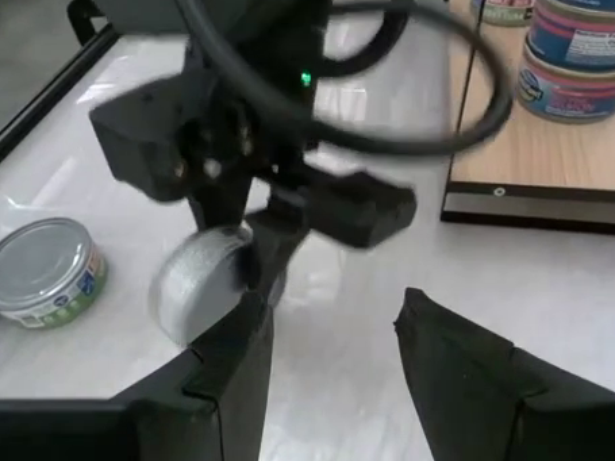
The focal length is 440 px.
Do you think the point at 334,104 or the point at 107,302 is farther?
the point at 334,104

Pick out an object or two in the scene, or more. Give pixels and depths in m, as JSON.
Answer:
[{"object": "tilted can", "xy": [199, 283], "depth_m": 0.222}]

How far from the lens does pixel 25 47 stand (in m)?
2.700

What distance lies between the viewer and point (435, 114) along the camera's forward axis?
445 mm

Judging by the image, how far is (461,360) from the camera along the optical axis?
0.073 m

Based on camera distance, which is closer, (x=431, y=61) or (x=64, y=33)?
(x=431, y=61)

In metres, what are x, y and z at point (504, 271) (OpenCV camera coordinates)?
(0.142, 0.029, 0.319)

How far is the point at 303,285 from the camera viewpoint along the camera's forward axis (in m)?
0.327

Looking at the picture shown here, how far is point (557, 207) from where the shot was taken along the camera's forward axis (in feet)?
1.068

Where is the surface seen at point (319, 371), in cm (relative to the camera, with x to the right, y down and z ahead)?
(0.8, 9.1, 28.3)

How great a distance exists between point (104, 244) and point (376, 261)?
0.232 m

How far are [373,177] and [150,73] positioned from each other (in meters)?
0.461

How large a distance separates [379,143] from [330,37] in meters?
0.463

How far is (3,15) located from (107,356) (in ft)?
12.655

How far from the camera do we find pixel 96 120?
171mm

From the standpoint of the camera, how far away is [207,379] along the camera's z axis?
0.063 meters

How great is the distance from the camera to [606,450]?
0.044m

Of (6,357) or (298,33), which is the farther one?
(6,357)
